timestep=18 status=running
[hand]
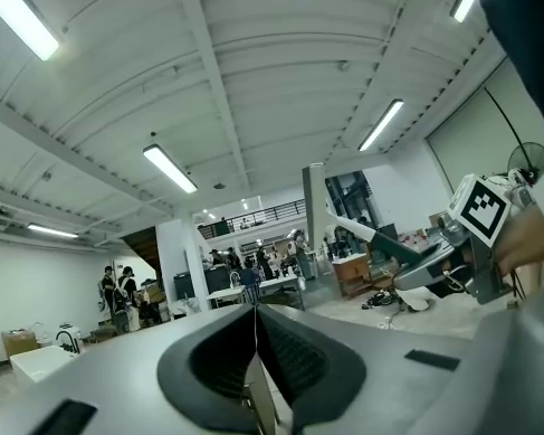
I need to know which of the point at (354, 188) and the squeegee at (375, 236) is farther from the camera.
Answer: The point at (354, 188)
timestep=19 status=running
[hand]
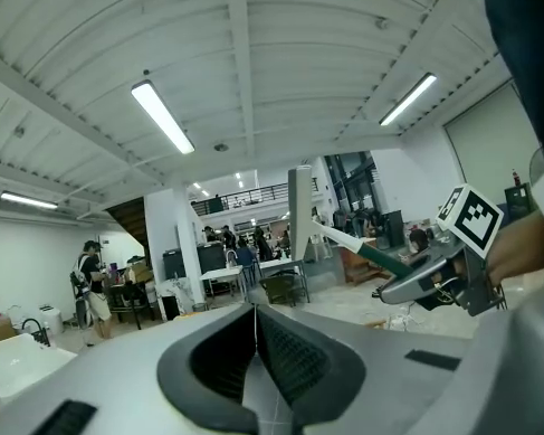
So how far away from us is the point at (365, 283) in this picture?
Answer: 2.86 m
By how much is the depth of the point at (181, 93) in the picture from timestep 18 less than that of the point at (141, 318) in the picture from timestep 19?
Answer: 1.34 m
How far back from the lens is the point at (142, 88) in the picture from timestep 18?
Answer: 1.07 m
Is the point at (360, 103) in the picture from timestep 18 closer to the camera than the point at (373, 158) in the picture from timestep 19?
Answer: Yep
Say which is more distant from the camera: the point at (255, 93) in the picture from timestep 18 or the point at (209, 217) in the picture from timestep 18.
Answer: The point at (209, 217) in the picture from timestep 18
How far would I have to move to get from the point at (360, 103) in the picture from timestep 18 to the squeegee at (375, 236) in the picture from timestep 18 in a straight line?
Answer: 2.81 m
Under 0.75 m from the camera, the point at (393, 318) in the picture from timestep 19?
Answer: Nope
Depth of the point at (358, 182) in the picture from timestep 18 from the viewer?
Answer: 5.68 m
